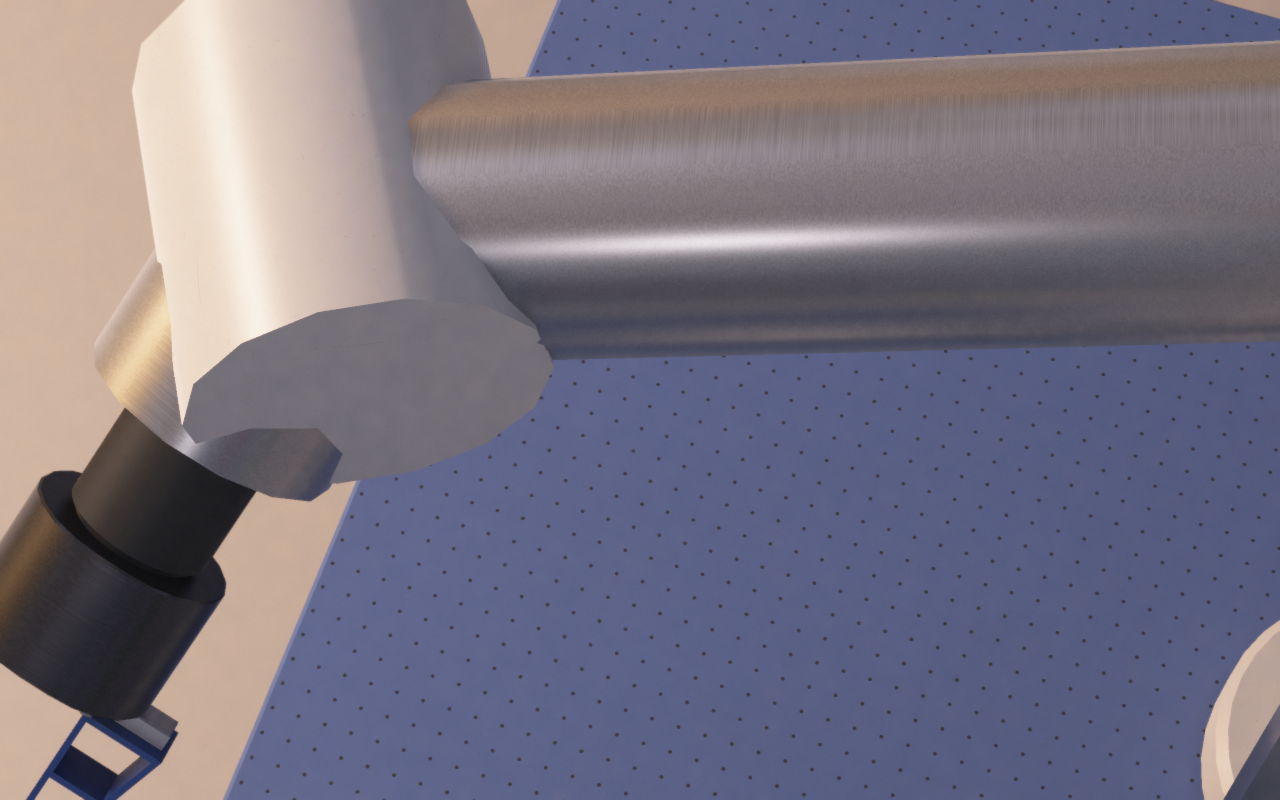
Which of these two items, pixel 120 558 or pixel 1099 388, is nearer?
pixel 120 558

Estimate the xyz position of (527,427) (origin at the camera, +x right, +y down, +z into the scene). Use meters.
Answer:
(-0.046, 0.011, 1.206)

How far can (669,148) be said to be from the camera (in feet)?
2.61

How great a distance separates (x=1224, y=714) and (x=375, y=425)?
420mm

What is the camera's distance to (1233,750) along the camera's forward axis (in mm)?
1112

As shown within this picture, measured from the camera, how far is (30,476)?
202.7cm

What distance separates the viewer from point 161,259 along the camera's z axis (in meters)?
0.84

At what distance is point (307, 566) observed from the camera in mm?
2002

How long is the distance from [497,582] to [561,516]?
0.04m

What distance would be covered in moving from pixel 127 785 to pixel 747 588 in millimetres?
347

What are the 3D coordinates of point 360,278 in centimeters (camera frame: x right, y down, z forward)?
(-7.5, -3.2, 78.8)

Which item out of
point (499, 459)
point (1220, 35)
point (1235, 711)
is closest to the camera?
point (1235, 711)

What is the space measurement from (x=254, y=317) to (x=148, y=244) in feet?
4.43

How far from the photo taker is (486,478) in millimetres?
1195

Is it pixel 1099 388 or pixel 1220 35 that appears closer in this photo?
pixel 1099 388

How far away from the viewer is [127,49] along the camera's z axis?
219.4cm

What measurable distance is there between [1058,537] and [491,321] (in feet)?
1.46

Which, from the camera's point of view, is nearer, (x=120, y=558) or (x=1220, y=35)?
(x=120, y=558)

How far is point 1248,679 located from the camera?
112.6cm

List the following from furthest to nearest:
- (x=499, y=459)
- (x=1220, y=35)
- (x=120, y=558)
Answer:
1. (x=1220, y=35)
2. (x=499, y=459)
3. (x=120, y=558)

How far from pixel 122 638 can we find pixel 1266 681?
1.545ft

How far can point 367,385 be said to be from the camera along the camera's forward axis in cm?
82.4

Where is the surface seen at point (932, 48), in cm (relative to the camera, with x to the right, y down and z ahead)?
(12.9, -15.5, 130.0)
